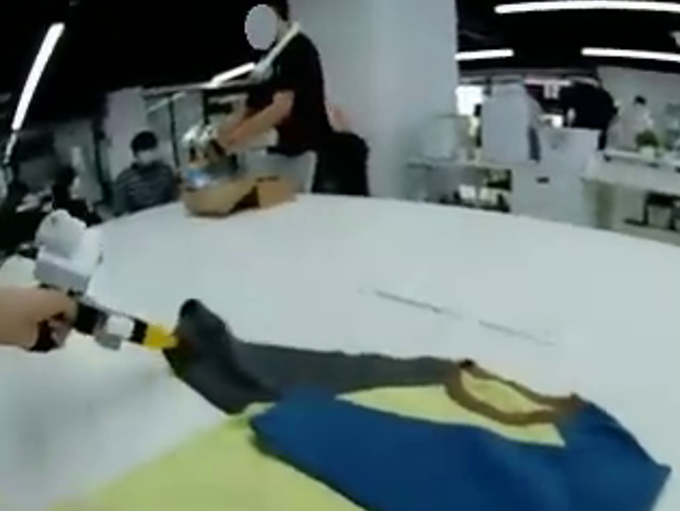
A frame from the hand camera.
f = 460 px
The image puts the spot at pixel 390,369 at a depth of 0.46m.
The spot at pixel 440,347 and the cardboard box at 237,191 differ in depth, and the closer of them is the spot at pixel 440,347.
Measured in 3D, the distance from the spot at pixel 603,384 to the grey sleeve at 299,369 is 0.31m.
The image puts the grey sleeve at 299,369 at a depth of 0.47m.
